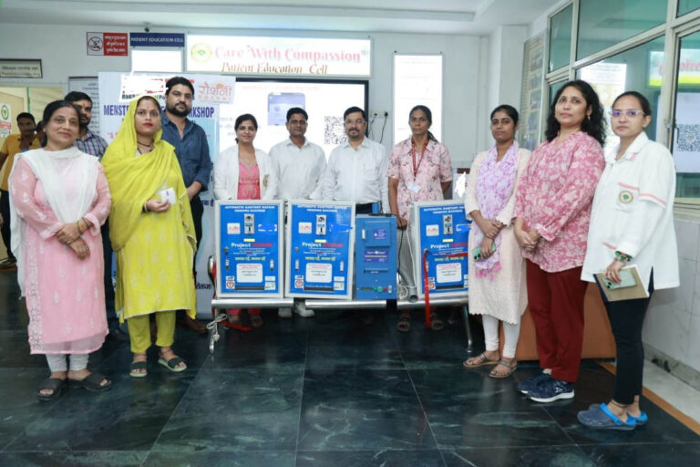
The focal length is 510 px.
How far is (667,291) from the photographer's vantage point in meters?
2.99

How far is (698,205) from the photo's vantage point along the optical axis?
2.98 m

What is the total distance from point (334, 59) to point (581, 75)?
2.86 m

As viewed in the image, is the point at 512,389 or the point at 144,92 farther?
the point at 144,92

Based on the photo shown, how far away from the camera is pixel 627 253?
209cm

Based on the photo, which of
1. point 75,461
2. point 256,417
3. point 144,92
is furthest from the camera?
point 144,92

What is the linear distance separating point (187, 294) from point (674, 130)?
10.3ft

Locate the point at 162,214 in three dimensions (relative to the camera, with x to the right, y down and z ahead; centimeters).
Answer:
(-105, -10, 288)

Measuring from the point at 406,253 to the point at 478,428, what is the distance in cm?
165

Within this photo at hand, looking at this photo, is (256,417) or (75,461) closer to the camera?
(75,461)

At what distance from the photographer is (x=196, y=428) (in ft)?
7.59

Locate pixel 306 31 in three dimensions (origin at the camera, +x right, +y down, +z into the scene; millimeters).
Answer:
(-521, -2429, 6156)

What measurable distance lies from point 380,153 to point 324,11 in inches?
93.6

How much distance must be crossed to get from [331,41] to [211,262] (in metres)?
3.76

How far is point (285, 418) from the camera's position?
2412 millimetres

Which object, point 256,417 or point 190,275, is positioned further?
point 190,275

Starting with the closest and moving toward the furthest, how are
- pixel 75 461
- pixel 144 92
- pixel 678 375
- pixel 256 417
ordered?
1. pixel 75 461
2. pixel 256 417
3. pixel 678 375
4. pixel 144 92

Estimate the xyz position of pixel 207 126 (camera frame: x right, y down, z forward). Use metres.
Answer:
(-1.11, -0.84, 3.99)

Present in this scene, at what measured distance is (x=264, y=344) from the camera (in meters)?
3.48

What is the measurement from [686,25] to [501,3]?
2221 millimetres

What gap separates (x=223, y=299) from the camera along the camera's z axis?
3.31 m

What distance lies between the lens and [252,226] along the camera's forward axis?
10.9ft

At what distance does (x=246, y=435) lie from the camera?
225 centimetres
